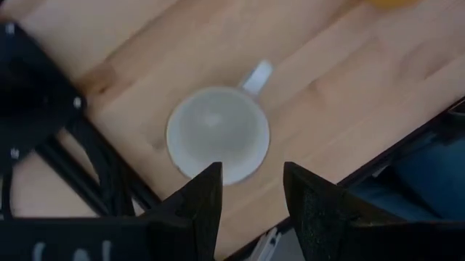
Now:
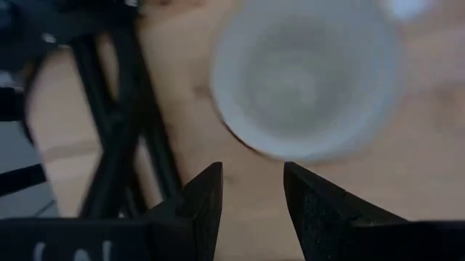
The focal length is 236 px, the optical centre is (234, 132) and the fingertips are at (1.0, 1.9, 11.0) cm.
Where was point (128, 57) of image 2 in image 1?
[92, 142]
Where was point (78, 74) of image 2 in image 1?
[51, 168]
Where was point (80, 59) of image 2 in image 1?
[48, 156]
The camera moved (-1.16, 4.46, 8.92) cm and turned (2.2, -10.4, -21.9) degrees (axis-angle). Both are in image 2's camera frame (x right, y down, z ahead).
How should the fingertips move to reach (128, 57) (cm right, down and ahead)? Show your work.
Match in image 1: (92, 142)
Lens distortion: small
Corrected for the turn = (92, 142) rotated by (-2.2, 10.4, 21.9) degrees = (149, 108)
Parallax in y = 108 - 57 = 51 px
Pixels from centre = 108 - 132 = -24 px
Depth = (focal length * move down - pixels from centre * move ahead) / parallax = (236 * 4.46 - (-24) * 8.92) / 51 = (1052.56 - (-214.08)) / 51 = 1266.64 / 51 = 24.8 cm
Right of the camera ≈ -11.2 cm
Down from the camera ≈ -8.0 cm
From the fingertips = (right, down, depth) - fingertips = (-11.2, -8.0, 24.8) - (1.0, 1.9, 11.0) = (-12.2, -9.9, 13.8) cm
Between the fingers? no
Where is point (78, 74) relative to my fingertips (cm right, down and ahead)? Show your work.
Match in image 1: (51, 168)
Lens distortion: small
Corrected for the turn = (51, 168) rotated by (-2.2, 10.4, 21.9) degrees = (109, 117)
Parallax in y = 117 - 74 = 43 px
Pixels from centre = 117 - 132 = -15 px
Depth = (focal length * move down - pixels from centre * move ahead) / parallax = (236 * 4.46 - (-15) * 8.92) / 43 = (1052.56 - (-133.8)) / 43 = 1186.36 / 43 = 27.6 cm
Right of the camera ≈ -18.5 cm
Down from the camera ≈ -7.0 cm
From the fingertips = (right, down, depth) - fingertips = (-18.5, -7.0, 27.6) - (1.0, 1.9, 11.0) = (-19.5, -8.9, 16.6) cm
Between the fingers? no
